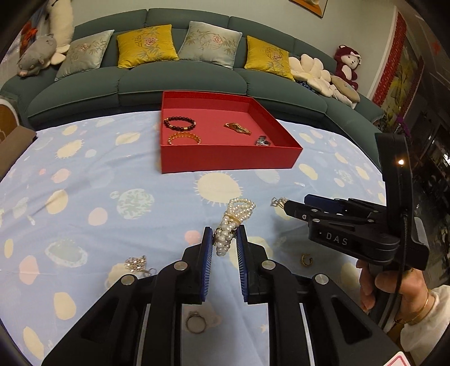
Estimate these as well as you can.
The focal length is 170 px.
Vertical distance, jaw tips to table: 2.5 in.
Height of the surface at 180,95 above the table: 1.5 in.
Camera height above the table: 7.1 in.
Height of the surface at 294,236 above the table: 0.0 in.
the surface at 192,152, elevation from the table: 1.5 in.
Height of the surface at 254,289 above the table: 4.2 in.
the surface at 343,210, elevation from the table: 2.4 in.
